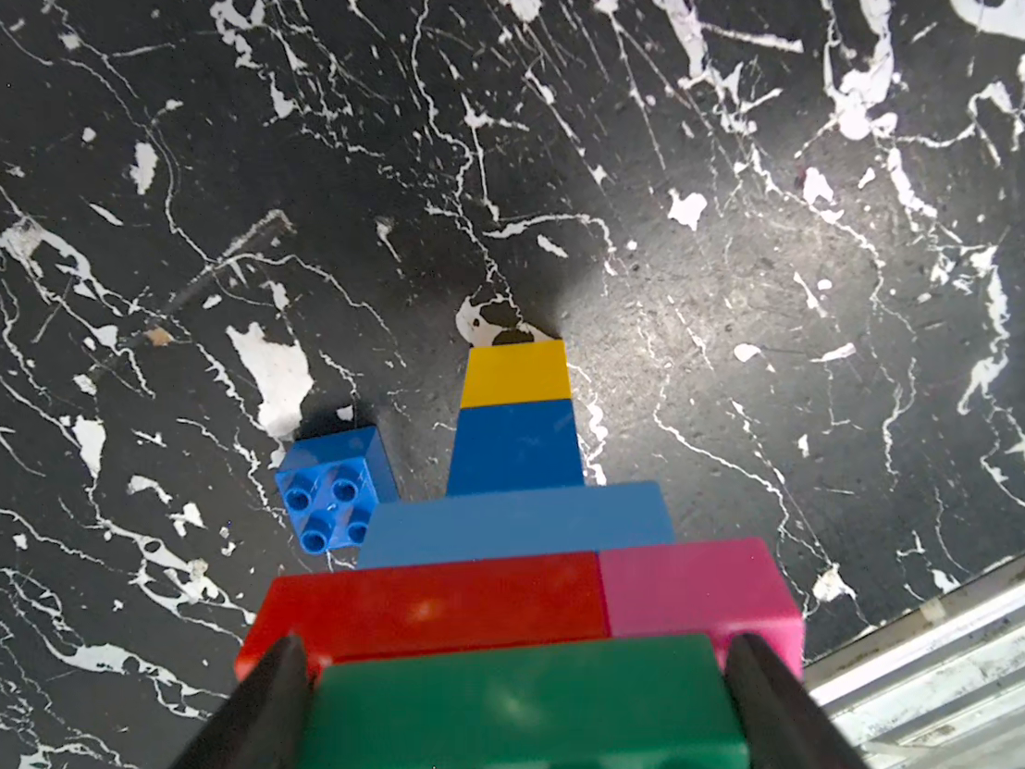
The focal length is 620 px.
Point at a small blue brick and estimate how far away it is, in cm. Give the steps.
Pixel: (561, 520)
Opposite edges: (371, 535), (667, 511)
Size in the image = √((667 − 371)² + (535 − 511)²) = 297 px
Physical size ≈ 5.9 cm
Depth = focal length × physical size ÷ size in the image = 620 × 5.9 ÷ 297 = 12.3 cm
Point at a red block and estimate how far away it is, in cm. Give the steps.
Pixel: (517, 601)
Opposite edges: (250, 631), (603, 602)
Size in the image = √((603 − 250)² + (631 − 602)²) = 354 px
Physical size ≈ 5.9 cm
Depth = focal length × physical size ÷ size in the image = 620 × 5.9 ÷ 354 = 10.3 cm
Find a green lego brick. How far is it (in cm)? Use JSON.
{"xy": [542, 766], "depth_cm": 7.9}
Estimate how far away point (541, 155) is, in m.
0.18
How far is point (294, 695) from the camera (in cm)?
8.8
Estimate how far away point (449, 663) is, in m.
0.09
